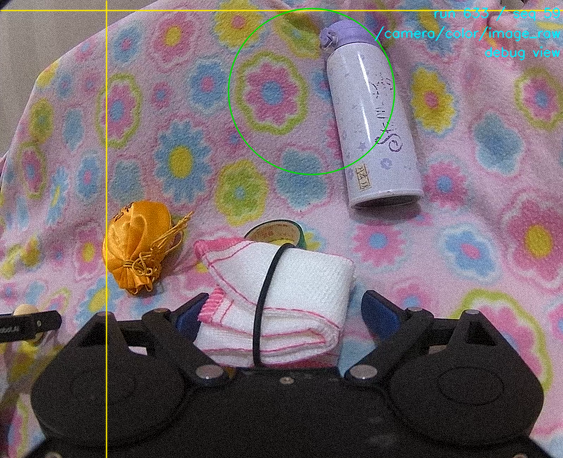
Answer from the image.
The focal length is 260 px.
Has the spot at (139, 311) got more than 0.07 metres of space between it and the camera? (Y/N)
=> Y
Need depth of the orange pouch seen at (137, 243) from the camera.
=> The depth is 0.186 metres.
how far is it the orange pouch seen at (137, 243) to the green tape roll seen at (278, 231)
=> ~0.114 metres
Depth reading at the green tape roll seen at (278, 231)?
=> Approximately 0.199 metres.
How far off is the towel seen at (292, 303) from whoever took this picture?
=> The depth is 0.103 metres.
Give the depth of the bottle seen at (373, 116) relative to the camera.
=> Maybe 0.184 metres.
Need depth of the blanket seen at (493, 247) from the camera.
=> Roughly 0.148 metres.
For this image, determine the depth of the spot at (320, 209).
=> About 0.230 metres from the camera.
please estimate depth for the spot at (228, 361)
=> Somewhere near 0.101 metres.
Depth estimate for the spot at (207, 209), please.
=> That's 0.237 metres.
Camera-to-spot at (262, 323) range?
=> Its depth is about 0.102 metres.
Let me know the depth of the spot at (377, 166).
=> Roughly 0.180 metres.
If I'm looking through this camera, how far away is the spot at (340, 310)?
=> Maybe 0.104 metres.
